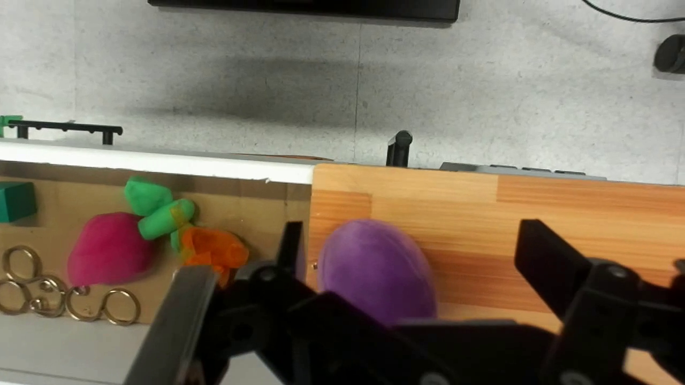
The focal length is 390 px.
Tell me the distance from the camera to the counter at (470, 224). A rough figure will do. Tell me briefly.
230 mm.
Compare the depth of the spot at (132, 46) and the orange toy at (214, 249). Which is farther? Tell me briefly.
The farther one is the spot at (132, 46).
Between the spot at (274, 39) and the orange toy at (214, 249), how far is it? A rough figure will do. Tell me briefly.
That's roughly 619 mm.
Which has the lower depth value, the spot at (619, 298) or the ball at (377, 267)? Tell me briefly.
I'd say the spot at (619, 298).
